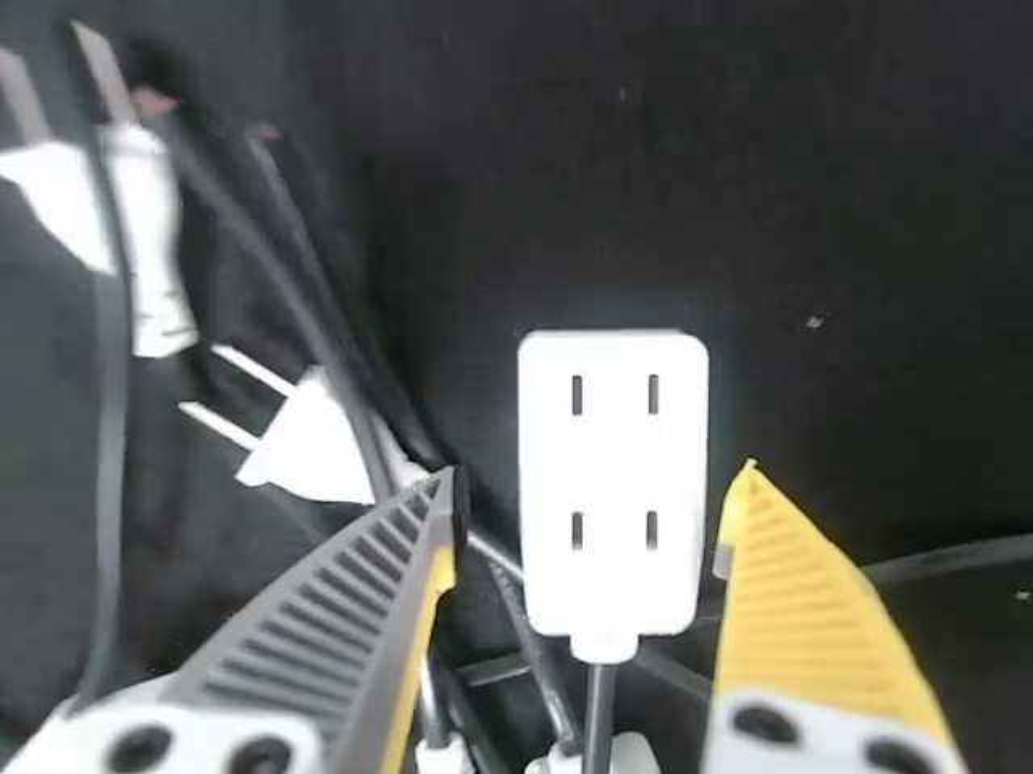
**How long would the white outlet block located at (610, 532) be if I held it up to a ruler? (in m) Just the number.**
0.051

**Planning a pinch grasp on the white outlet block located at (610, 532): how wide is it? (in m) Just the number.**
0.028

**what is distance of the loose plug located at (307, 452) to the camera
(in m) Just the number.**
0.125

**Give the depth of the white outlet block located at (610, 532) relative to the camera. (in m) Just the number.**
0.108

